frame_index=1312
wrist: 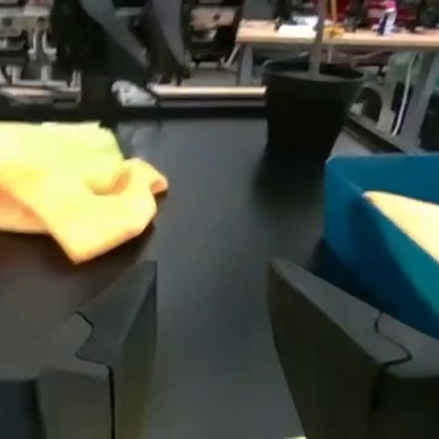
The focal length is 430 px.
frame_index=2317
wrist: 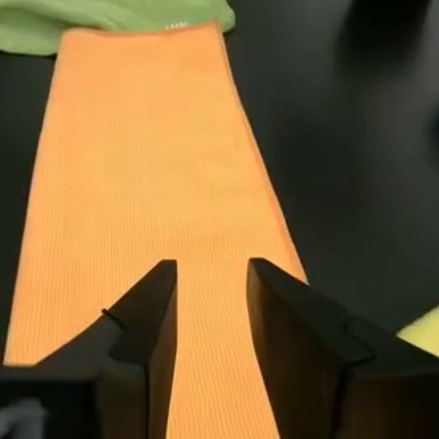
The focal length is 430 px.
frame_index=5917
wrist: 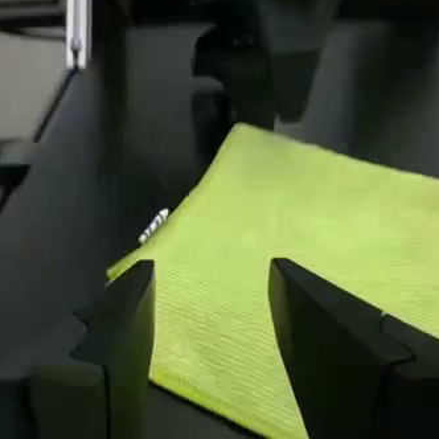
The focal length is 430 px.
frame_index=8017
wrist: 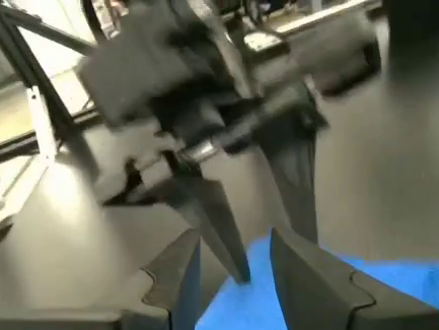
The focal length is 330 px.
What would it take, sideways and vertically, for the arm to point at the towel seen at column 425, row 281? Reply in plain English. The alignment correction needed for the towel seen at column 425, row 281 in the tool frame is 10.2 cm right and 4.8 cm down.
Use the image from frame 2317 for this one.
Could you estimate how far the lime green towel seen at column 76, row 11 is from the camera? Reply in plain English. The lime green towel seen at column 76, row 11 sits 40.8 cm from the camera.
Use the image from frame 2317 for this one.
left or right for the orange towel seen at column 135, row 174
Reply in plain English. To reach the orange towel seen at column 135, row 174, the hand has to go left.
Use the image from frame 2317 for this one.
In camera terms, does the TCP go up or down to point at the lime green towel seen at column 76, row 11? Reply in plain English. To aim directly at the lime green towel seen at column 76, row 11, the end effector must shift, in its own camera frame, up.
